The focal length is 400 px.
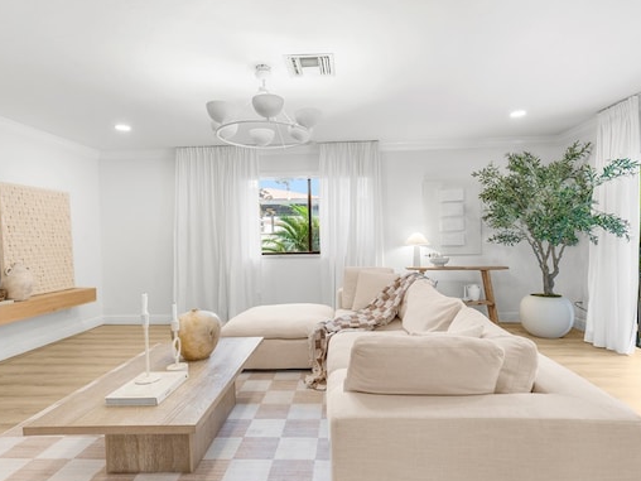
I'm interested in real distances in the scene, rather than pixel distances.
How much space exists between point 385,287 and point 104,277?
4.25 m

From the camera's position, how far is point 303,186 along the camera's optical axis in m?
5.81

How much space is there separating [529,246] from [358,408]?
482cm

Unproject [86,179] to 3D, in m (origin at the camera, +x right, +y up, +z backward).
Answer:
(-3.22, 0.83, -5.52)

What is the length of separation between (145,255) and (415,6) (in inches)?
194

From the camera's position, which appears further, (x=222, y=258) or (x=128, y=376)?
(x=222, y=258)

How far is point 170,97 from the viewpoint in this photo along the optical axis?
3.64 m

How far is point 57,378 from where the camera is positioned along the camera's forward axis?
3.49 metres

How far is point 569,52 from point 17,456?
4304 millimetres

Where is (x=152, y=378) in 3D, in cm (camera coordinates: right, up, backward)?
(-89, -73, -212)

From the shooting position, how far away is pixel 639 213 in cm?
393

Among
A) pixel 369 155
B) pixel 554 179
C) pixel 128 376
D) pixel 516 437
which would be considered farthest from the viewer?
pixel 369 155

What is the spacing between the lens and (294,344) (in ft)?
11.3

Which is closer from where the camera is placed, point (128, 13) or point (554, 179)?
point (128, 13)

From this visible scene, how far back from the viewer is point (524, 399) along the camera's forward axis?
141 centimetres

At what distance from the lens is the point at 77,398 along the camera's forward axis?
6.44 ft

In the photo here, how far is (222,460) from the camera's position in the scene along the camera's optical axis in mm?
2122

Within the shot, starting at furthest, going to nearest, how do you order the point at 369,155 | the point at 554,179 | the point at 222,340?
the point at 369,155
the point at 554,179
the point at 222,340

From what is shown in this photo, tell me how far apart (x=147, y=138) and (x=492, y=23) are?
4.22 m

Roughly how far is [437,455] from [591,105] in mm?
4155

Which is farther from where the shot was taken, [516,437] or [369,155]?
[369,155]

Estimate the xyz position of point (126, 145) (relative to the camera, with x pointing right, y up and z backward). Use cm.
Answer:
(-265, 129, -548)

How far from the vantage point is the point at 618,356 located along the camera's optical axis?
3821 millimetres
